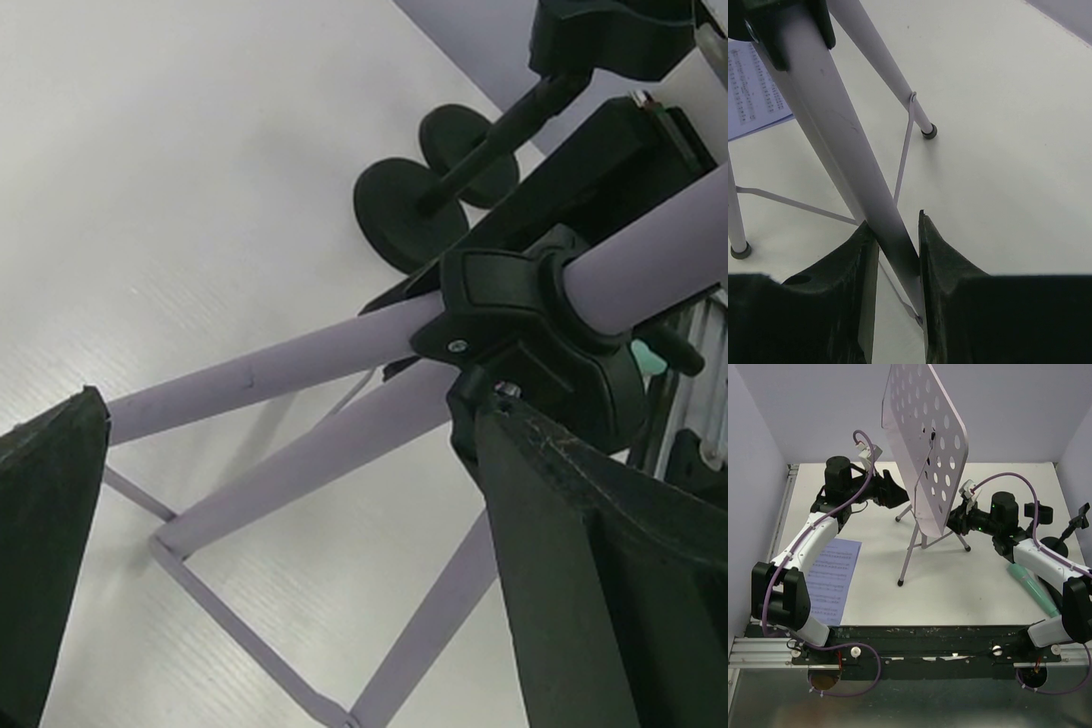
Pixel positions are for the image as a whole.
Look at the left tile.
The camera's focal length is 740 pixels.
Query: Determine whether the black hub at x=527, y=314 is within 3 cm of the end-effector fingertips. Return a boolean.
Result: false
